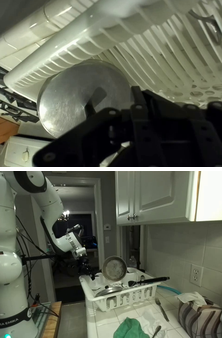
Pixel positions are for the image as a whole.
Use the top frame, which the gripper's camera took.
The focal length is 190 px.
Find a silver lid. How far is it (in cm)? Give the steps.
Pixel: (62, 99)
Endpoints: (37, 113), (125, 76)
Apparent size = √((125 − 37)² + (113 − 76)²) = 95 px
Physical size ≈ 15.0 cm
Distance from the camera = focal length × physical size ÷ apparent size = 190 × 15.0 ÷ 95 = 30.0 cm
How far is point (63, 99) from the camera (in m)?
0.295
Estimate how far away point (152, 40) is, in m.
0.277
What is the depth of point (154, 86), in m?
0.338
